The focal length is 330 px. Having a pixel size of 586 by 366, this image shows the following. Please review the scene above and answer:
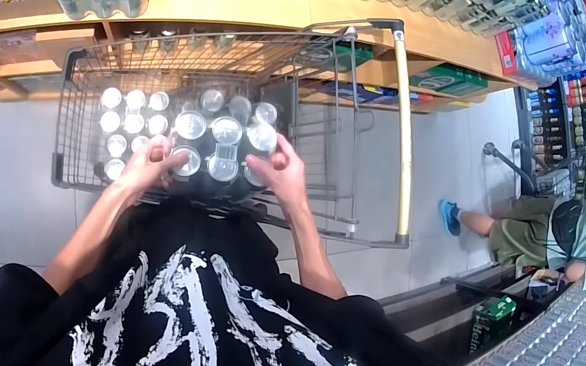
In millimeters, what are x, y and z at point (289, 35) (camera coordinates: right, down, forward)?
(1, -351, 745)

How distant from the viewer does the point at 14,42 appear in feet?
2.016

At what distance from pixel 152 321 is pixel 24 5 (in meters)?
0.680

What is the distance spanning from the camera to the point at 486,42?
3.353 ft

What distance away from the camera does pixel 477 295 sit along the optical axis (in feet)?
5.320

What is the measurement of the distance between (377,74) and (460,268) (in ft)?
4.770

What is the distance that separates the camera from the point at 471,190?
6.303 feet

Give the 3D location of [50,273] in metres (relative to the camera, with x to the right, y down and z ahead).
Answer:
(-0.309, 0.127, 0.340)

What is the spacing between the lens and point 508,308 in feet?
4.360

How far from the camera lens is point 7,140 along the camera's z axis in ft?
3.280

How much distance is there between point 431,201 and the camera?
77.06 inches

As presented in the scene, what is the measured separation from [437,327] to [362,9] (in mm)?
1357

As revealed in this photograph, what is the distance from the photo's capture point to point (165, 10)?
2.135 ft

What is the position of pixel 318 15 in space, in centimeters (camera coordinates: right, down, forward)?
(8.1, -42.6, 78.1)

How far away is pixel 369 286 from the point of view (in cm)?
168.3
